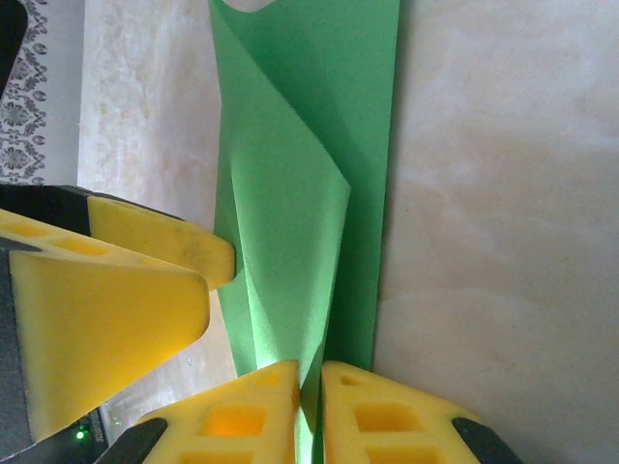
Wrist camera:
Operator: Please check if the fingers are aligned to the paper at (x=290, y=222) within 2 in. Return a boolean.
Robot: true
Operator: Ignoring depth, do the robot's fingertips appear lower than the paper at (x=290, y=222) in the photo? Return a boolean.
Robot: True.
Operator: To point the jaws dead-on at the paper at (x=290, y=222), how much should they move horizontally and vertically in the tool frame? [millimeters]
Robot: Go 6 mm left and 30 mm up.
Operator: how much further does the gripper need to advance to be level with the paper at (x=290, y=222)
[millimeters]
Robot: Roughly 27 mm ahead of the tips.
